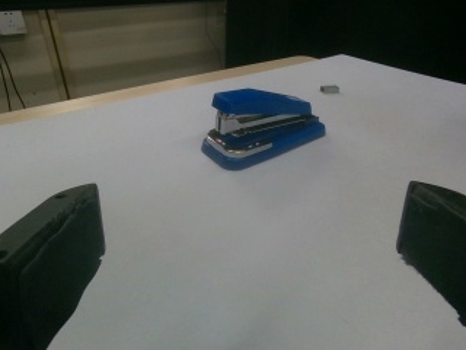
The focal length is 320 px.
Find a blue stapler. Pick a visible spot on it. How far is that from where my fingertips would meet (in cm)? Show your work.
Where the fingertips would meet: pixel (245, 196), depth: about 11.4 cm
Blue stapler: pixel (267, 120), depth: about 30.9 cm
Ahead = object depth - fingertip depth = 30.9 - 11.4 = 19.5 cm
Right of the fingertips: about 3.8 cm
Down from the fingertips: about -6.1 cm
Distance = sqrt(ahead^2 + right^2 + down^2) = sqrt(19.5^2 + 3.8^2 + (-6.1)^2) = 20.8 cm
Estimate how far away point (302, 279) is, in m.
0.19
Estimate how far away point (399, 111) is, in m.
0.41
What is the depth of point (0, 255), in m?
0.06
